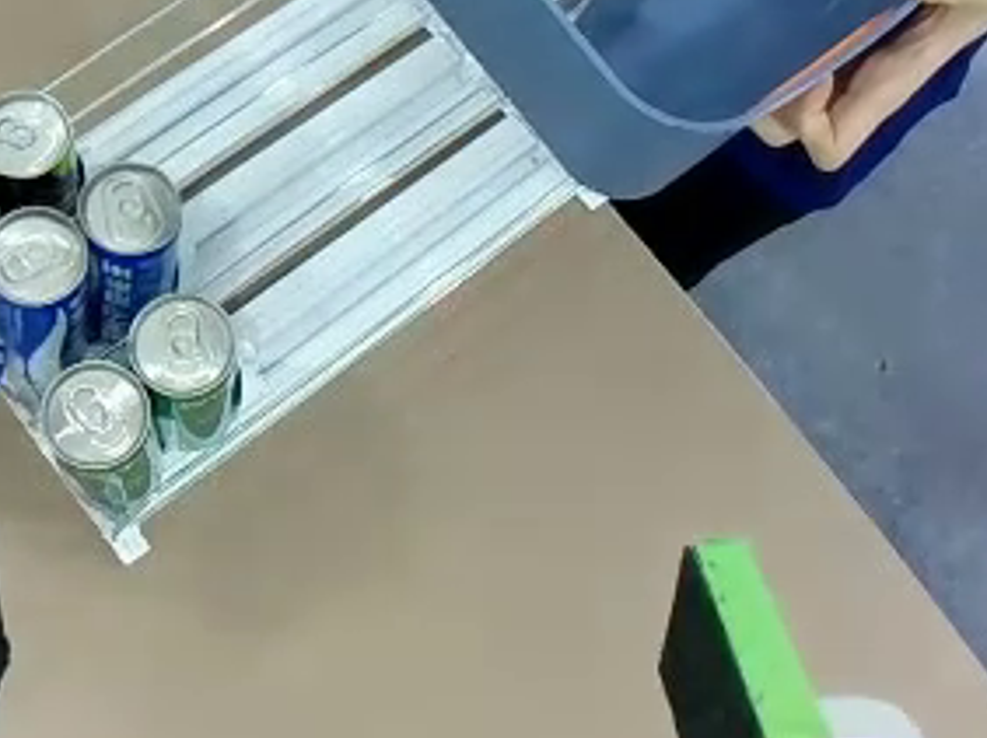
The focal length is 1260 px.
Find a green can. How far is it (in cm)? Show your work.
Position in the image: (187, 337)
Opposite edges: (138, 374), (239, 374)
Size in the image = 239 - 138 = 101 px
Actual size ~ 4.8 cm
Distance = focal length * actual size / size in the image = 1260 * 4.8 / 101 = 59.9 cm
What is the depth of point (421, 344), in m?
0.746
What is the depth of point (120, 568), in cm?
68.6
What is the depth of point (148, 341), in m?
0.591
